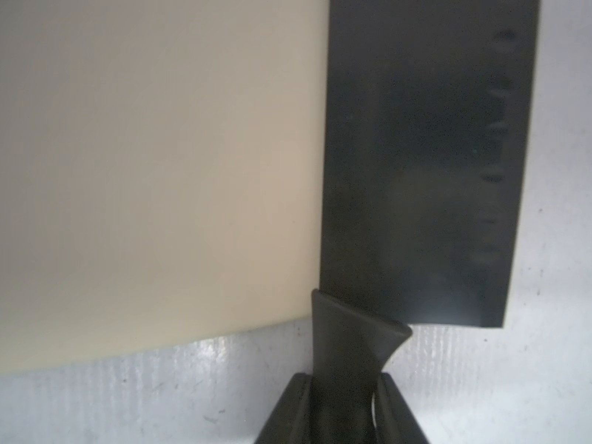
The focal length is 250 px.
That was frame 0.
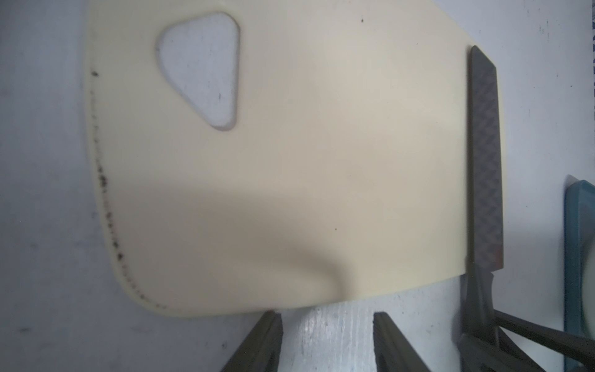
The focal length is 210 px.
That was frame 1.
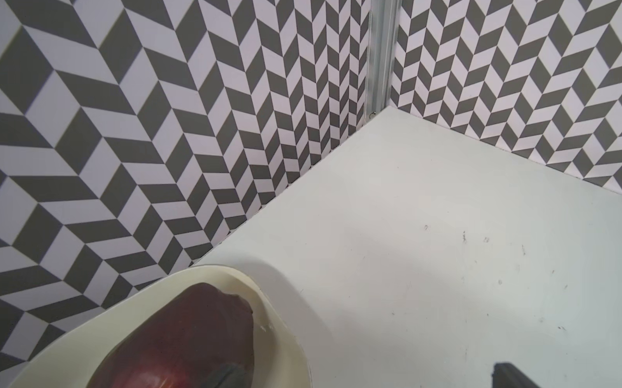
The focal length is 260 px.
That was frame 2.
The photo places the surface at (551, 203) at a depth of 31.4cm.
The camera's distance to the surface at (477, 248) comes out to 27.8cm.
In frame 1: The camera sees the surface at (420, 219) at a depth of 14.8cm.
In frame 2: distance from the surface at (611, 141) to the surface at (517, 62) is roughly 15.0cm
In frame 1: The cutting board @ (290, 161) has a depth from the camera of 10.4cm.
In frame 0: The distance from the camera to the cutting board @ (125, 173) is 8.2cm.
